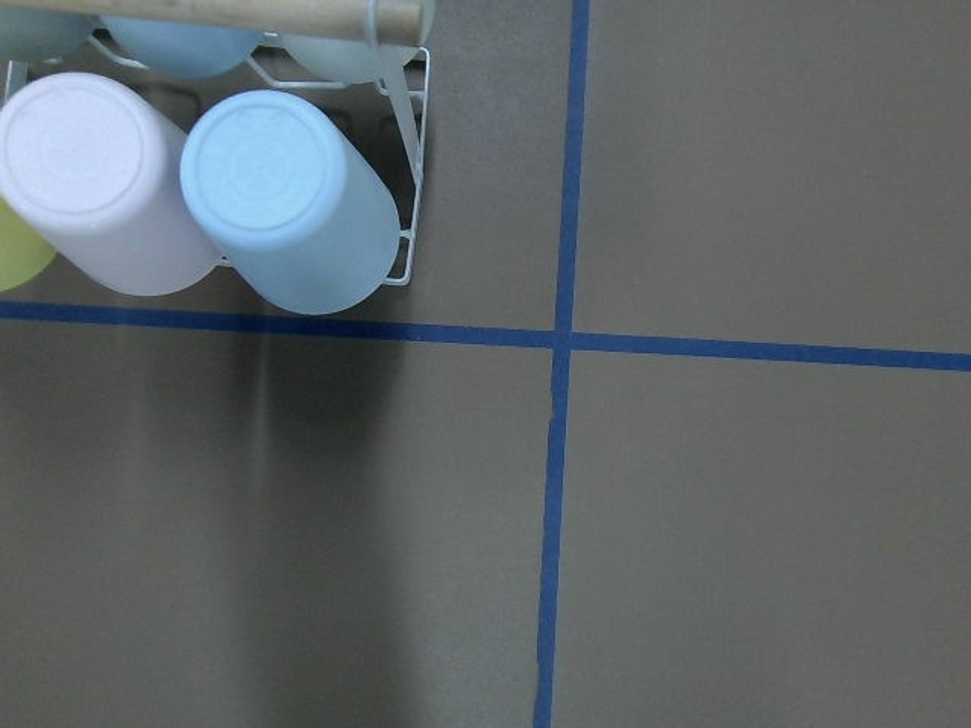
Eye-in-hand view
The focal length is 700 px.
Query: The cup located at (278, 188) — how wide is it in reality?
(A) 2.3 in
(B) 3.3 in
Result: A
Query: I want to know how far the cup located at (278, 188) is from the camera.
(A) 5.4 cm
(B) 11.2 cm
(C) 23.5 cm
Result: C
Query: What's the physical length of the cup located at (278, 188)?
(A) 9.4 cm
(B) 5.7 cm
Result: A
